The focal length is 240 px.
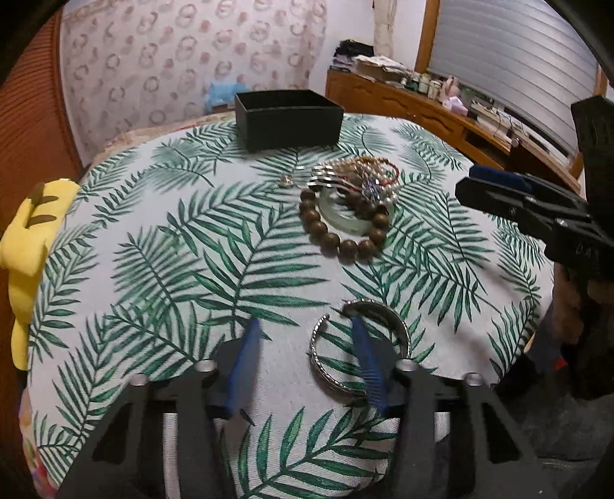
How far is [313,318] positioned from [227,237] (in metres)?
0.09

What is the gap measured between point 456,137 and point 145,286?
1504mm

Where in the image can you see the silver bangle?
(359, 347)

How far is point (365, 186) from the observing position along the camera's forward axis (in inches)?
7.83

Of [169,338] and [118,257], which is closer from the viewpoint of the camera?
[169,338]

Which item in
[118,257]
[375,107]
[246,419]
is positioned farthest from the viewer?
[375,107]

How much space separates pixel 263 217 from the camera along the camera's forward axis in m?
0.19

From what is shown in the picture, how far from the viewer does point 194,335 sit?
0.13m

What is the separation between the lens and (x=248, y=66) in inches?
57.82

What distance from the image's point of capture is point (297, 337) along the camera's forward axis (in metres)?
0.13

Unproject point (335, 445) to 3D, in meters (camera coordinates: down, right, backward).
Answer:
(0.095, 0.015, -0.094)

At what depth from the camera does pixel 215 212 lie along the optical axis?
19.4 cm

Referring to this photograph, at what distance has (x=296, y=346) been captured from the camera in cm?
13.0

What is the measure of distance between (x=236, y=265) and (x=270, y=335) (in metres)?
0.06

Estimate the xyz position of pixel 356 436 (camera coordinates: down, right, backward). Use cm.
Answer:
(9.2, 2.6, -9.7)

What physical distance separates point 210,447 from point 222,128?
39.6cm

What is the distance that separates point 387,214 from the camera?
0.621ft

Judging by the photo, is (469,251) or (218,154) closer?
(469,251)
